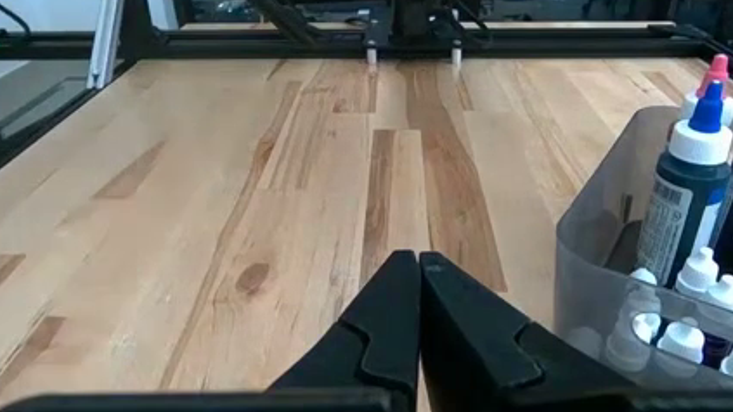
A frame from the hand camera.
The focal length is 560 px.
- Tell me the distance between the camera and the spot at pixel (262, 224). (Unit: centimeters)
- ~40.1 cm.
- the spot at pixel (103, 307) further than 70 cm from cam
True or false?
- False.
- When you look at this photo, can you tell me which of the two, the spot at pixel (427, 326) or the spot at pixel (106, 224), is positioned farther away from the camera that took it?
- The spot at pixel (106, 224).
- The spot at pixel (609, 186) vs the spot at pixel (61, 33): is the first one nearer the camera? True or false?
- True.
